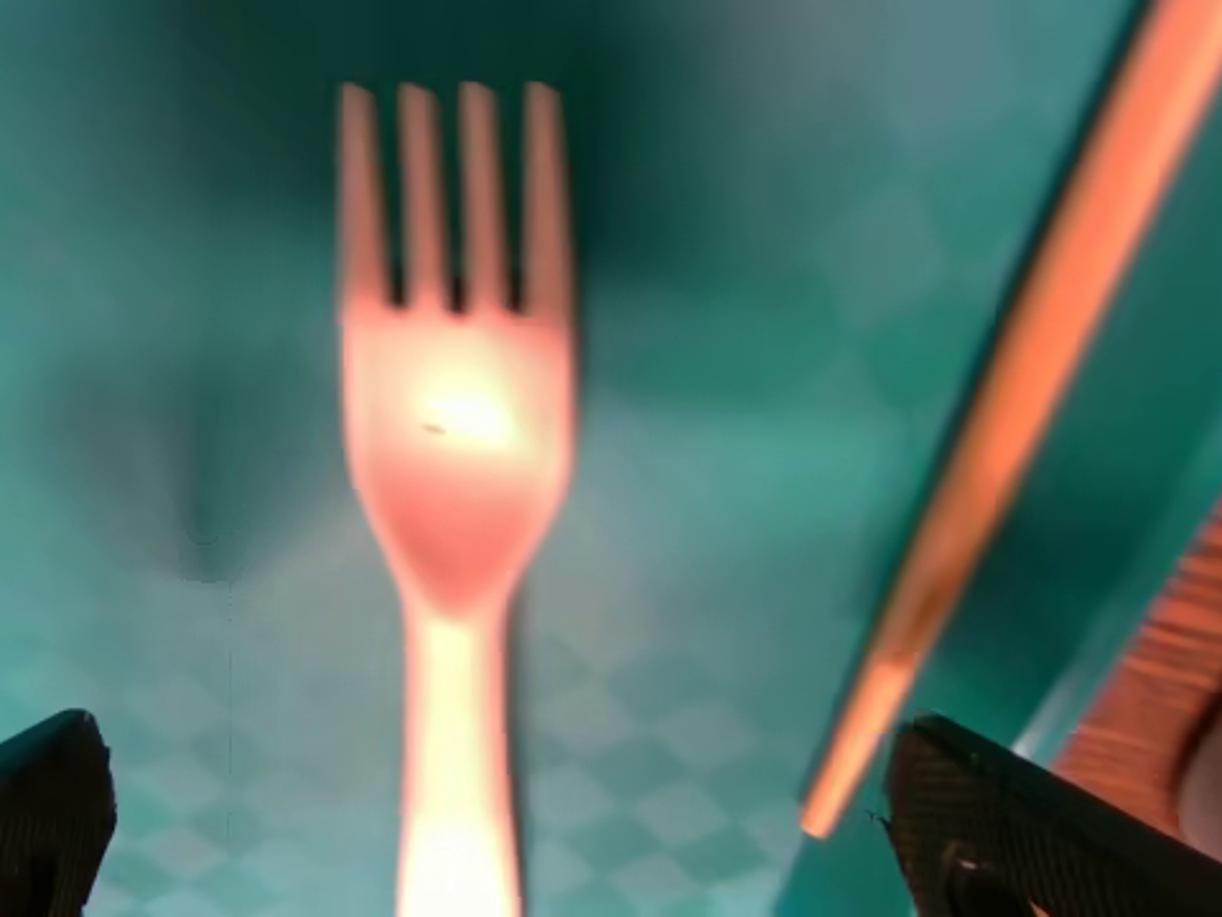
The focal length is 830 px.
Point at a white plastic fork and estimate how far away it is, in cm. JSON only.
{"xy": [459, 368], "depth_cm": 9.0}
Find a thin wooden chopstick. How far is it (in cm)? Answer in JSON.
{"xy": [1085, 278], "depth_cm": 8.5}
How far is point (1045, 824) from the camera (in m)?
0.07
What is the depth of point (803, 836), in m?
0.13
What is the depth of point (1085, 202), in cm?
8.2
